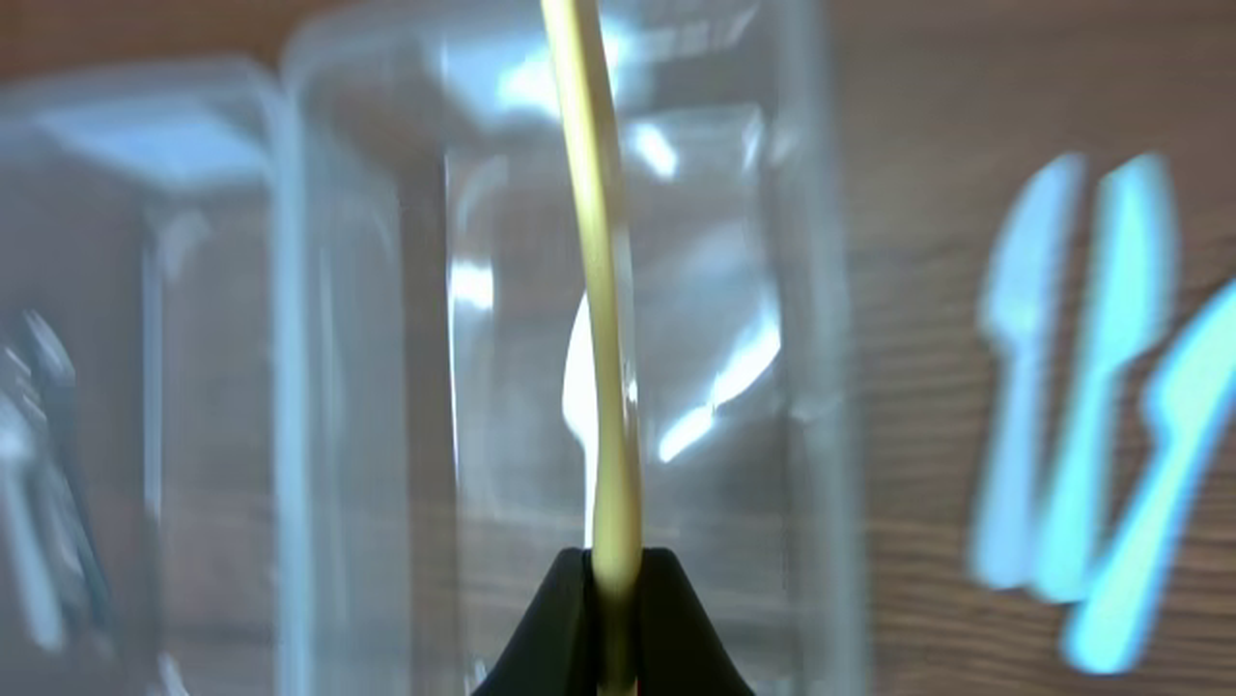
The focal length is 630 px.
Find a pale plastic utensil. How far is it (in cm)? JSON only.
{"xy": [1134, 250], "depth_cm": 24.6}
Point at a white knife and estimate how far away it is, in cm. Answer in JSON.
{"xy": [1186, 403], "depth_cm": 24.0}
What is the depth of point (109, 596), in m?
0.356
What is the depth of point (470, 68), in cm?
24.8
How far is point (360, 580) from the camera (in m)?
0.320
